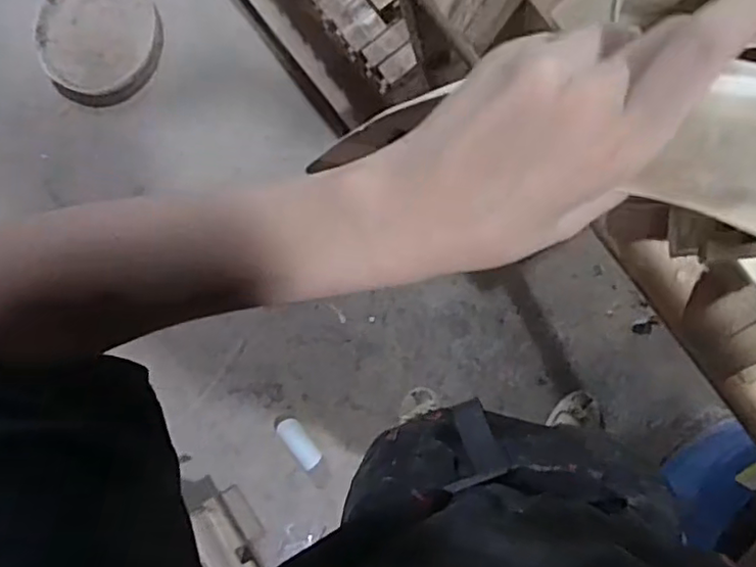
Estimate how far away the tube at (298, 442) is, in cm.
142.1
